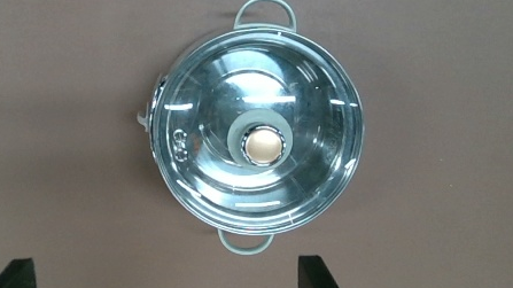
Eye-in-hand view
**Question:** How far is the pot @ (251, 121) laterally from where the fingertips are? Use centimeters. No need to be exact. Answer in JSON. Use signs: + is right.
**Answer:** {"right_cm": 7}

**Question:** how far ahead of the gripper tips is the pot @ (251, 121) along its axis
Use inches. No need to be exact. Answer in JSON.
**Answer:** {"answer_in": 12}

